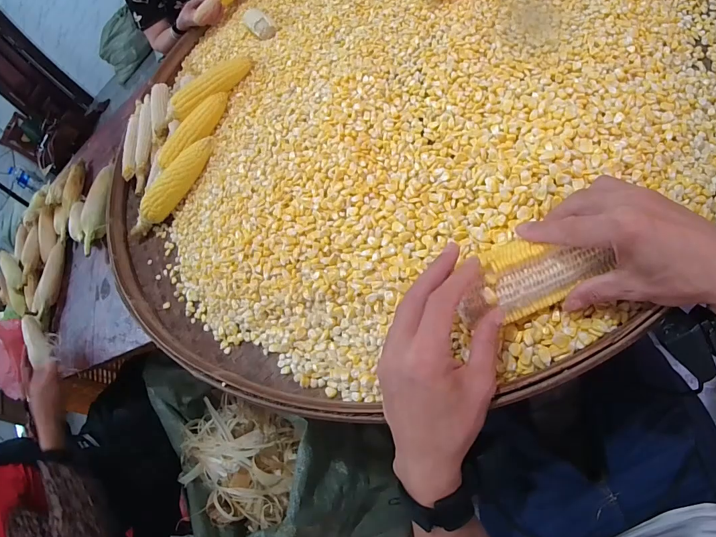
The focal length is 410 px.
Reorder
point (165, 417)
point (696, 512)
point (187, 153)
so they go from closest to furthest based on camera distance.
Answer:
1. point (696, 512)
2. point (187, 153)
3. point (165, 417)

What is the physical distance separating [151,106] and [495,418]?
2.982 feet

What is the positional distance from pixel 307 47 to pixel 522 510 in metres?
0.77

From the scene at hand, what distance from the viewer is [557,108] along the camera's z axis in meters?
0.38

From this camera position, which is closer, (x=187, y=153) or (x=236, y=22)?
(x=187, y=153)

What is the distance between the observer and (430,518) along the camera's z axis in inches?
10.59

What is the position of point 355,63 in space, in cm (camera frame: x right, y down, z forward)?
(-1.4, -29.9, 55.6)

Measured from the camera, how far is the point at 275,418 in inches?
30.35

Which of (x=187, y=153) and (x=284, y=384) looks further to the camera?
(x=187, y=153)

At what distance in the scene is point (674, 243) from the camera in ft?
0.69

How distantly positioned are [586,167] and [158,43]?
1187mm

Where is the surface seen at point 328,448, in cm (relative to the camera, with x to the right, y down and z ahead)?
(-6.2, 29.9, 64.5)

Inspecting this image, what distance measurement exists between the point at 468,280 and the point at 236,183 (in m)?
0.42

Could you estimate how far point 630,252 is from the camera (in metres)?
0.23

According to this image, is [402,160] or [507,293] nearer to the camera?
[507,293]

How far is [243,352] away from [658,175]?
20.44 inches

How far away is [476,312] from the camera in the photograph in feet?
1.08

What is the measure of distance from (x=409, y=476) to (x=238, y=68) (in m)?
0.71

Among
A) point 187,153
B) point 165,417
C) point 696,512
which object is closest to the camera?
point 696,512

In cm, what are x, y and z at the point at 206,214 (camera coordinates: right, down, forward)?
(-24.3, -7.6, 61.8)

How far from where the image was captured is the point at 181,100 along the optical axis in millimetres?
672

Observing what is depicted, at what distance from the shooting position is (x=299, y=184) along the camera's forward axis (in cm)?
53.4

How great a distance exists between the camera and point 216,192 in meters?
0.62
